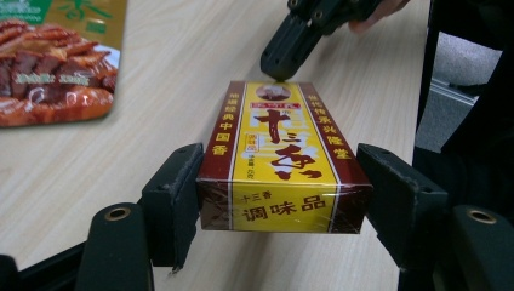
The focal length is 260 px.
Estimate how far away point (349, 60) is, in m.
0.248
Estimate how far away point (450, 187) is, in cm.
28.0
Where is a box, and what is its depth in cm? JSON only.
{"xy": [283, 182], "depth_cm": 7.4}
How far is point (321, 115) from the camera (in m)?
0.119
